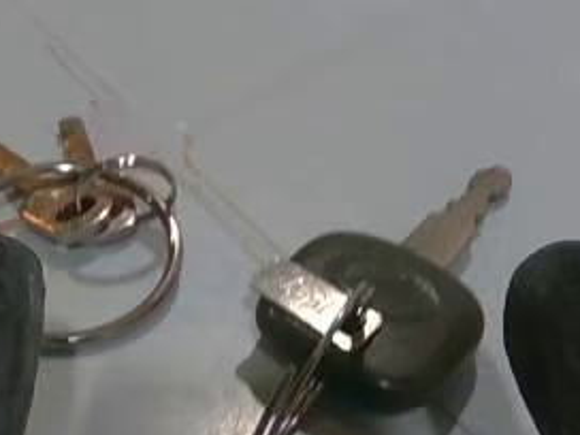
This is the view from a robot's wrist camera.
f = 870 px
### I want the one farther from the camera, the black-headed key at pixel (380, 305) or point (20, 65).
point (20, 65)

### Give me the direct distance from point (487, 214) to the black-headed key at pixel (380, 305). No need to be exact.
5 cm

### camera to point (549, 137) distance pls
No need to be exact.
19 cm

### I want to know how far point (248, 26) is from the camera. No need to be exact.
22 cm

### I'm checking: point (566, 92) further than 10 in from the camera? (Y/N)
N

